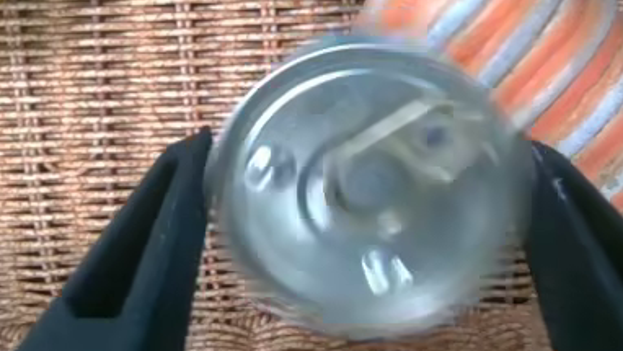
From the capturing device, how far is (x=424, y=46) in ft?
0.479

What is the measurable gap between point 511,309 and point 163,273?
0.501ft

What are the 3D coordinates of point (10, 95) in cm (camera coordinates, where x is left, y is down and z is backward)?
(10.4, -2.8, -18.5)

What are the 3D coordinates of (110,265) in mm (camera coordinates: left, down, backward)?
(34, 15, -90)

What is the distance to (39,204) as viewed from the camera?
192mm

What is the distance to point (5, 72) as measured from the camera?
0.183 metres

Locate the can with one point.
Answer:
(362,206)

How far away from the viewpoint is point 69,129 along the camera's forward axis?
0.187m

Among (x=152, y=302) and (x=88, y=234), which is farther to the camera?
(x=88, y=234)

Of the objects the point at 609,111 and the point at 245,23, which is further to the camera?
the point at 245,23

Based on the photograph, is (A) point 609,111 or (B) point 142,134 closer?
(A) point 609,111

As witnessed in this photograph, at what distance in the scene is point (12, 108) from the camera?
186 mm

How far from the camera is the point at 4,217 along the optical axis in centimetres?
19.2

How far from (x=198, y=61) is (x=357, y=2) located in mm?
58

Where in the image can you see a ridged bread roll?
(584, 92)

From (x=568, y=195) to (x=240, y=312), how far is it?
0.132 meters

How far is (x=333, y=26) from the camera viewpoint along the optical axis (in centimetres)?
18.2

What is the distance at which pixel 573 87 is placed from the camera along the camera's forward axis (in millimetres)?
143
